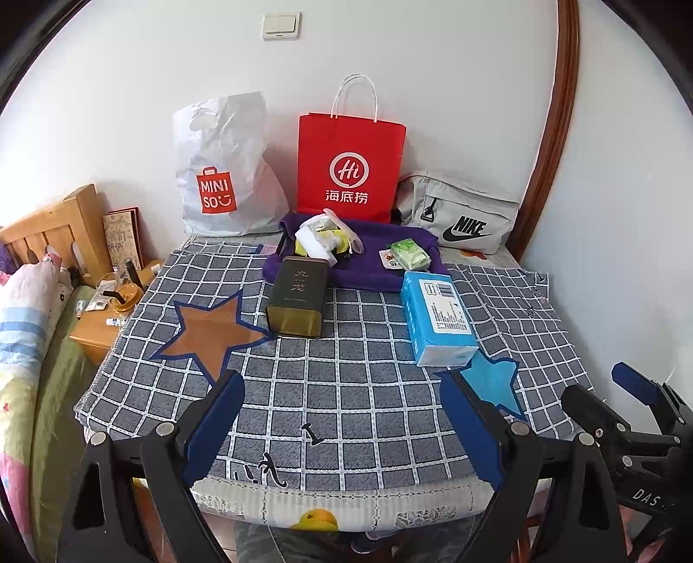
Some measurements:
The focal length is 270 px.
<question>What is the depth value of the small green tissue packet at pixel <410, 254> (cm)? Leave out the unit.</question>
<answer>51.4</answer>
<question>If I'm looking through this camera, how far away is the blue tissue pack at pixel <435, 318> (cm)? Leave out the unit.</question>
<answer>36.9</answer>
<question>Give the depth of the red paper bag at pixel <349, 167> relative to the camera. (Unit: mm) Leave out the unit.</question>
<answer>526</answer>
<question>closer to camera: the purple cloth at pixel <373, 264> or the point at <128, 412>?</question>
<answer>point at <128, 412></answer>
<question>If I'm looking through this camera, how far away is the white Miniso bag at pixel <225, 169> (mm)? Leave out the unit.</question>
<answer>429</answer>
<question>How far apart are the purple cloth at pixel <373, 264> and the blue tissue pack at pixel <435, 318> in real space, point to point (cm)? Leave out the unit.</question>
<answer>21.1</answer>
